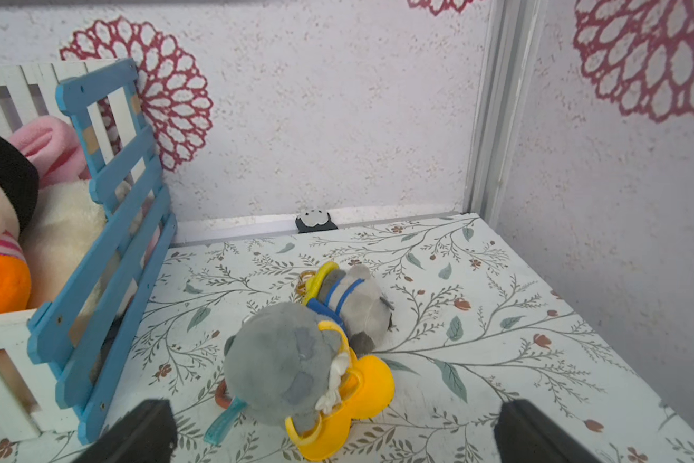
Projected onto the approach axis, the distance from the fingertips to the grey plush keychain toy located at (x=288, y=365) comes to 10.2cm.
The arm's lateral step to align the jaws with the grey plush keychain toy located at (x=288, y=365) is 3.1cm left.
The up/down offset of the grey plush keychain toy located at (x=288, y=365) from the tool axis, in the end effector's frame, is 9.1cm down.
